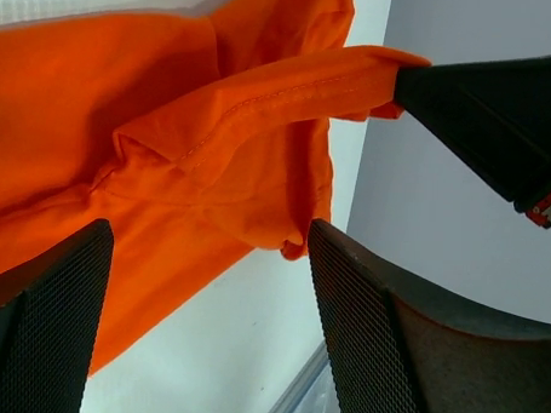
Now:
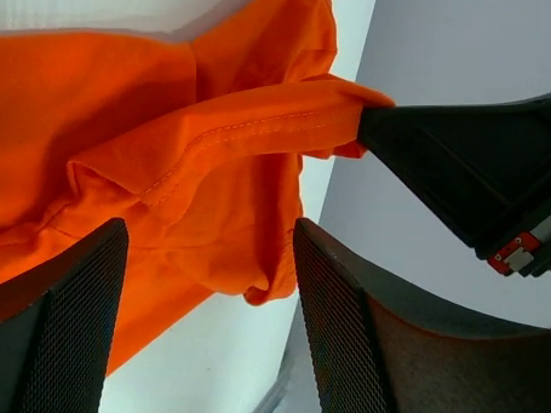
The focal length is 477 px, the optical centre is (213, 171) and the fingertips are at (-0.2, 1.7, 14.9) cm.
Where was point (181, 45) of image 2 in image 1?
[200, 18]
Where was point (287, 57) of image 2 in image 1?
[305, 21]
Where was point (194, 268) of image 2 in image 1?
[230, 223]
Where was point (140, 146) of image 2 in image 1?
[176, 118]
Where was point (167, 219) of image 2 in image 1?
[203, 182]
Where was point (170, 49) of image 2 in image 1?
[190, 22]
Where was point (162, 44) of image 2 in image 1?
[183, 18]
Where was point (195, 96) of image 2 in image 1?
[217, 63]
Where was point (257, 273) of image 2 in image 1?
[291, 228]
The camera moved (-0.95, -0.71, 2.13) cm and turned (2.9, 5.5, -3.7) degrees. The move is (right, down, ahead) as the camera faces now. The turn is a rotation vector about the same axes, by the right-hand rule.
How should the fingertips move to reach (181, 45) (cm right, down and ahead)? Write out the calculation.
Match in image 1: (200, 18)
Lens distortion: small
Without the rotation = (200, 18) rotated by (-2.9, -5.5, 3.7) degrees = (164, 41)
Shift in x = 164 - 181 = -17 px
Pixels from centre = 164 - 213 = -49 px
Depth = (focal length · move right - pixels from centre · move ahead) / shift = (477 · (-0.95) - (-49) · 2.13) / (-17) = (-453.15 - (-104.37)) / (-17) = -348.78 / (-17) = 20.5 cm
Right of the camera = (x - centre x) · depth / focal length = (181 - 213) · 20.5 / 477 = -1.4 cm
Down from the camera = (y - centre y) · depth / focal length = (45 - 171) · 20.5 / 477 = -5.4 cm
From the fingertips = (right, down, depth) - fingertips = (-1.4, -5.4, 20.5) - (-0.2, 1.7, 14.9) = (-1.2, -7.1, 5.6) cm
Would the fingertips close on that exact spot? no
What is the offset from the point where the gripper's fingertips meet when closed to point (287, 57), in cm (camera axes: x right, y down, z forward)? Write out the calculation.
Match in image 1: (305, 21)
Lens distortion: small
Without the rotation = (305, 21) rotated by (-2.9, -5.5, 3.7) degrees = (266, 54)
Shift in x = 266 - 287 = -21 px
Pixels from centre = 266 - 213 = 53 px
Depth = (focal length · move right - pixels from centre · move ahead) / shift = (477 · (-0.95) - 53 · 2.13) / (-21) = (-453.15 - 112.89) / (-21) = -566.04 / (-21) = 27.0 cm
Right of the camera = (x - centre x) · depth / focal length = (287 - 213) · 27.0 / 477 = 4.2 cm
Down from the camera = (y - centre y) · depth / focal length = (57 - 171) · 27.0 / 477 = -6.5 cm
From the fingertips = (right, down, depth) - fingertips = (4.2, -6.5, 27.0) - (-0.2, 1.7, 14.9) = (4.4, -8.2, 12.1) cm
Would the fingertips close on that exact spot? no
